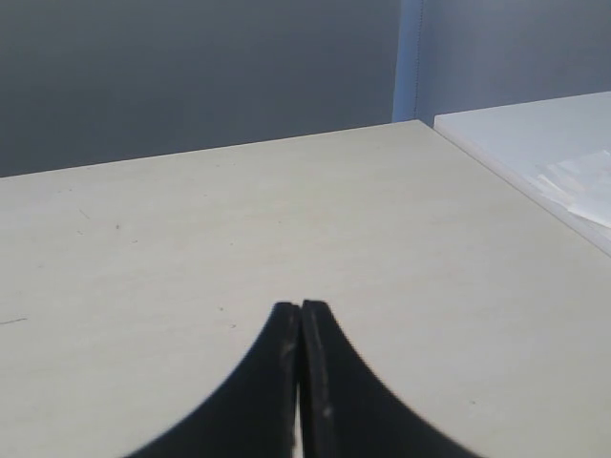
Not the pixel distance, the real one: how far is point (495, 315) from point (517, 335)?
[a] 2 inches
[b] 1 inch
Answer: [b]
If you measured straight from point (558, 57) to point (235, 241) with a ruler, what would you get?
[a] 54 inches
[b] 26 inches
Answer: [b]
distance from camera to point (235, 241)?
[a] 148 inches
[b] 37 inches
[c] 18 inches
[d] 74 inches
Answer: [c]
